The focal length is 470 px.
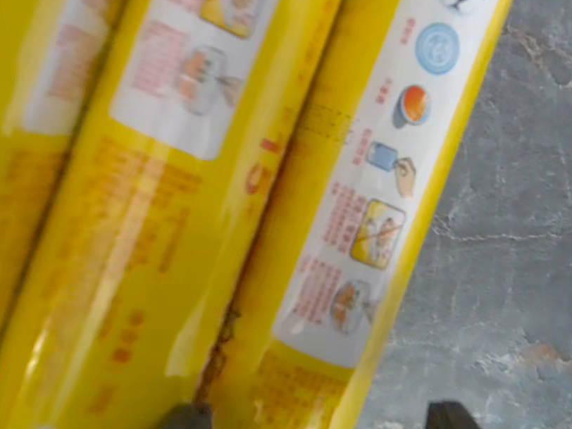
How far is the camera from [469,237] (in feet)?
0.530

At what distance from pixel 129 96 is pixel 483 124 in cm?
11.8

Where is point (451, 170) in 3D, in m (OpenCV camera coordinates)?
(0.055, -0.014, 0.153)

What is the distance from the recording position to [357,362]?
103 mm

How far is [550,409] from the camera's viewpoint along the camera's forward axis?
197mm

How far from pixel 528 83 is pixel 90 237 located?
145mm

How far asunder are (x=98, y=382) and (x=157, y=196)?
0.103ft

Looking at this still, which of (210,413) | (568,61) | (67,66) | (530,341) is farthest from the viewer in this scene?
(530,341)

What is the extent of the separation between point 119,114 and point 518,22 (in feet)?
0.434

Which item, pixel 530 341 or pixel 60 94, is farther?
pixel 530 341

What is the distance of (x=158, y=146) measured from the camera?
0.080 meters

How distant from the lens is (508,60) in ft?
0.492

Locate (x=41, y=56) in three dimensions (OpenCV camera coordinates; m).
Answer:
(-0.038, -0.024, 0.074)

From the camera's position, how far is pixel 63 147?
8.1cm

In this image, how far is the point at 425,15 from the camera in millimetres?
94

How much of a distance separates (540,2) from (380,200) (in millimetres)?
105

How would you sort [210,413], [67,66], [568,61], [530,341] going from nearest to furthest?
[67,66]
[210,413]
[568,61]
[530,341]

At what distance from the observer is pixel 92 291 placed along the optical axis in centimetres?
8.2

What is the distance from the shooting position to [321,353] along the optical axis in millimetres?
101

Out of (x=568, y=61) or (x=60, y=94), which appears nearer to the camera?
(x=60, y=94)

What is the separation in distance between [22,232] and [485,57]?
0.098 meters

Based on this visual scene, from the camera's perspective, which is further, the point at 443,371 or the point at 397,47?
the point at 443,371

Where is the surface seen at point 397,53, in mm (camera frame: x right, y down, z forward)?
(24, -32, 95)
